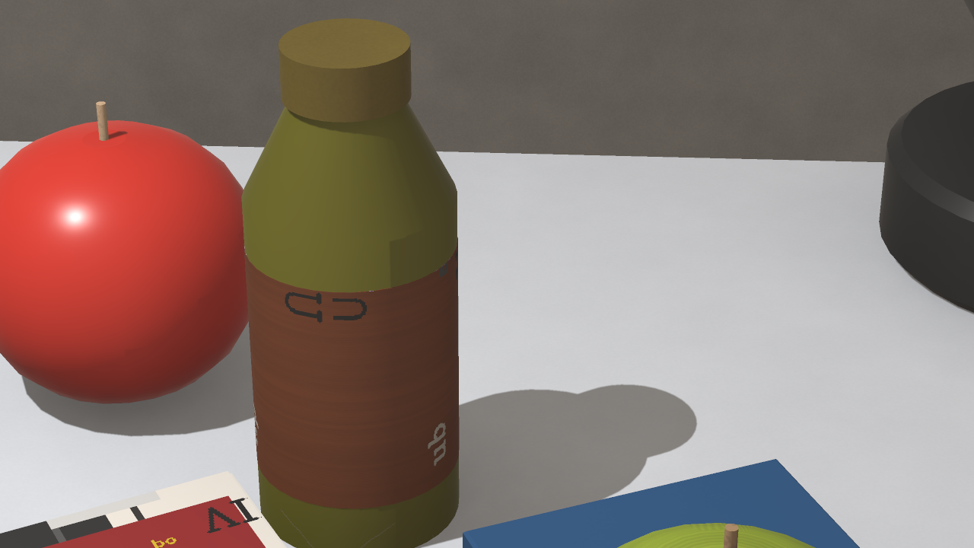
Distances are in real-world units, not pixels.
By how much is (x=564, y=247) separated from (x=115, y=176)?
169 mm

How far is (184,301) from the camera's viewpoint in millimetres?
544

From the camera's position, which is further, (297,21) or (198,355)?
(297,21)

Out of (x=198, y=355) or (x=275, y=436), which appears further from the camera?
(x=198, y=355)

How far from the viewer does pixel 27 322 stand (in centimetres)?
54.3

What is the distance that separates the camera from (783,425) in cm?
57.0

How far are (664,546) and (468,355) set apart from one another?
209 mm

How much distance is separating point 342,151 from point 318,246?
0.87 inches

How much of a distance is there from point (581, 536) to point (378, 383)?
59mm

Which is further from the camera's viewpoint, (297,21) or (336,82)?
(297,21)

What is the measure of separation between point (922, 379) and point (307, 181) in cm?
20.6

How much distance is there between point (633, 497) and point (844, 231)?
0.658 feet

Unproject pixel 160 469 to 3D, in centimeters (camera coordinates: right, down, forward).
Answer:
(-8.5, 5.1, 55.1)

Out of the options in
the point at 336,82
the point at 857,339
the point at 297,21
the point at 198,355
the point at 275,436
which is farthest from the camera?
the point at 297,21

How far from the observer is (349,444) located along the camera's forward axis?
500mm

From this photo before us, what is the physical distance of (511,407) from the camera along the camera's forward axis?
0.58m

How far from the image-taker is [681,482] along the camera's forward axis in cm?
50.4

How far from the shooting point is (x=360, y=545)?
1.688ft

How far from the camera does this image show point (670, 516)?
1.611ft

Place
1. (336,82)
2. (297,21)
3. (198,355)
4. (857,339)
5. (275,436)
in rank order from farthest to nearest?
(297,21) → (857,339) → (198,355) → (275,436) → (336,82)

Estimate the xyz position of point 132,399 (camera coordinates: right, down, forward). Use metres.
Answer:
(-0.095, 0.034, 0.564)

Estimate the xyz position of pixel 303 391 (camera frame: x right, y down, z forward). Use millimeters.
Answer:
(-43, 28, 496)

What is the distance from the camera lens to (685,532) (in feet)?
1.33
